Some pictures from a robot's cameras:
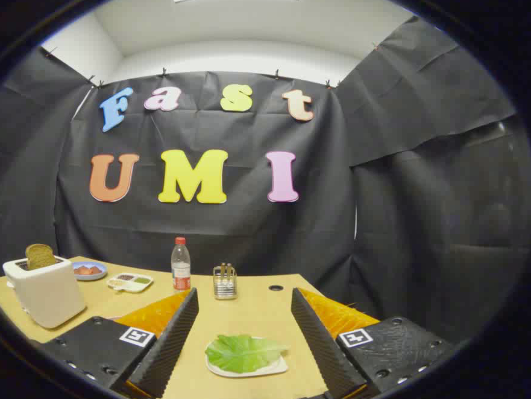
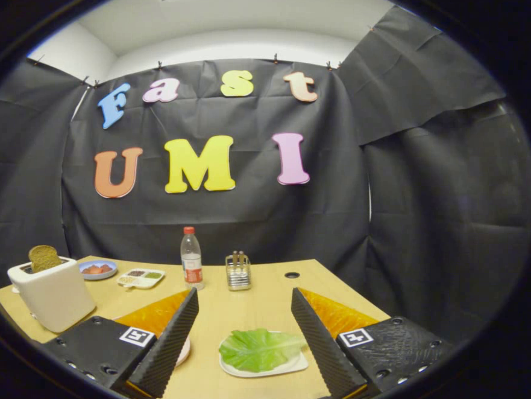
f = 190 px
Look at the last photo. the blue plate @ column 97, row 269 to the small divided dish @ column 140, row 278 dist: 0.226 m.
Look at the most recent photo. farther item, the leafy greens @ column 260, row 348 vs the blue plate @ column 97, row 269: The blue plate.
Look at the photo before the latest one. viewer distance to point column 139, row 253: 0.815 m.
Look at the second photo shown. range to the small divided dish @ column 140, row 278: 0.534 m.
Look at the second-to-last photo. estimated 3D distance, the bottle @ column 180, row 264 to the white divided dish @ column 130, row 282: 0.267 m.
